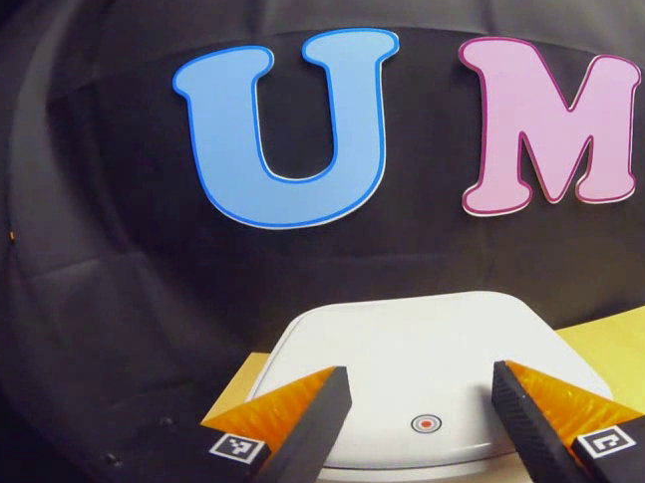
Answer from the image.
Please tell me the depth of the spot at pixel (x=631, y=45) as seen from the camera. 25.1 cm.
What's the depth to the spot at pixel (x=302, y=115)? 41.4 cm.
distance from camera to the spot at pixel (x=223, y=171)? 46.2 cm.
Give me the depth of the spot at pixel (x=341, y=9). 34.2 cm.
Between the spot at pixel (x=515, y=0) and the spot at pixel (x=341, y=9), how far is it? 27.4 cm.
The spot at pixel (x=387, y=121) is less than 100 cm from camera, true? Yes.
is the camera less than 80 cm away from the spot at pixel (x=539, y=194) Yes.
